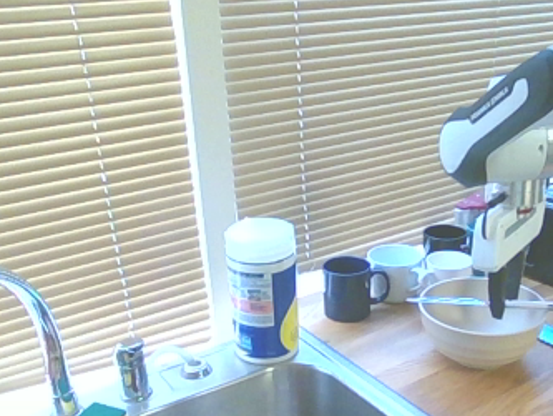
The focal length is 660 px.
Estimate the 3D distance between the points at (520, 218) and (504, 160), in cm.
18.9
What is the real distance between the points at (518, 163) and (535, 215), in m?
0.23
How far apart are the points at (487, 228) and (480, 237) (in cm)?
1.4
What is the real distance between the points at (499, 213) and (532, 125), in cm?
22.8
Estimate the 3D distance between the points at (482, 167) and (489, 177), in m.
0.02
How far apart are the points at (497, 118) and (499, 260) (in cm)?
24.9
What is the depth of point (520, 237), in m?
0.94
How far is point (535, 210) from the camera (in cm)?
98.7
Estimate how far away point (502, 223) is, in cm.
87.4
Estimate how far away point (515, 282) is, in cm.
100.6
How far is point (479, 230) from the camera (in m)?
0.88
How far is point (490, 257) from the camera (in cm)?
87.7
